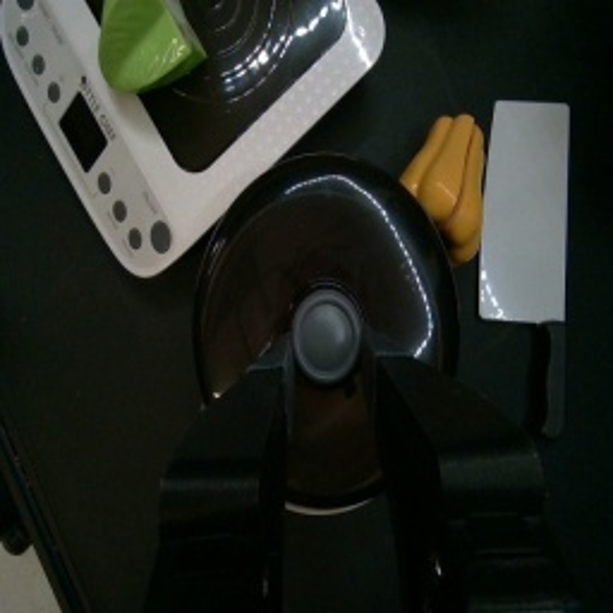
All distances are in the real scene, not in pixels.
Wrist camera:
- how far is it point (223, 116) to point (92, 34)
- That's roughly 0.087 metres.
- Where along the depth axis is the knife, counting from the camera?
- I'd say 0.235 metres.
- For this image, determine the depth of point (132, 341).
- It's about 0.247 metres away.
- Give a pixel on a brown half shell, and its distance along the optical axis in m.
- I don't see a brown half shell.
- Depth reading at the white scale at pixel (192, 108)?
- Roughly 0.216 metres from the viewpoint.
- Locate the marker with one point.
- I'd need a view that shows the marker, and this one doesn't.
